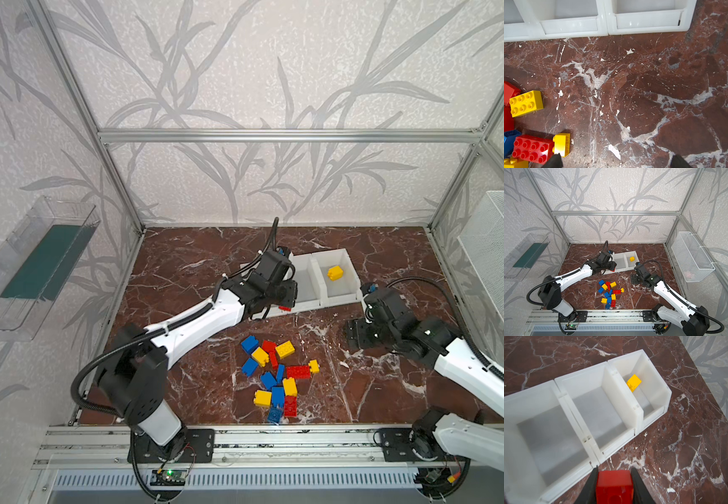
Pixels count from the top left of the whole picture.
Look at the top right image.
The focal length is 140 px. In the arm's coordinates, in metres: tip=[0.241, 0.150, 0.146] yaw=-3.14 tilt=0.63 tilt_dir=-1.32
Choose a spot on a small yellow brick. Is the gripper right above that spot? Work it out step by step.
Small yellow brick: pixel (561, 144)
Spot straight below the gripper: (628, 126)
Error right in the image ≈ -0.107 m
Error up in the image ≈ -0.028 m
Image right, in the arm's axes = (cos(yaw), sin(yaw)) = (cos(-3.14), sin(-3.14)) = (-1.000, -0.002)
Image up, in the arm's axes = (-sin(yaw), cos(yaw)) = (0.002, -1.000)
Move = error right × image right + error up × image up = -0.107 × (-1.000, -0.002) + (-0.028) × (0.002, -1.000) = (0.107, 0.028) m
Target = tip + move = (0.241, 0.150) + (0.107, 0.028) = (0.348, 0.178) m
Length of the move = √(0.107² + 0.028²) = 0.111 m
Lined up (within 0.02 m)? 0.111 ≥ 0.02, so no
